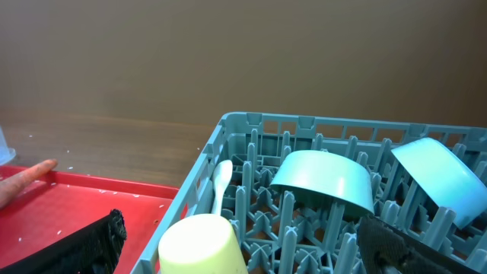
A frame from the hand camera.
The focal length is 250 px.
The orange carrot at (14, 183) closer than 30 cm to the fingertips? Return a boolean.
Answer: false
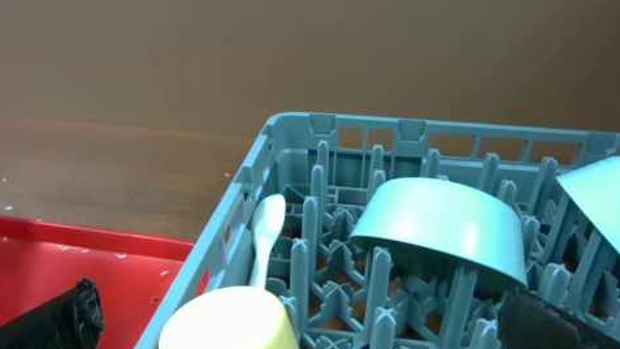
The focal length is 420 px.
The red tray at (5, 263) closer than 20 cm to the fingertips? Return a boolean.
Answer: false
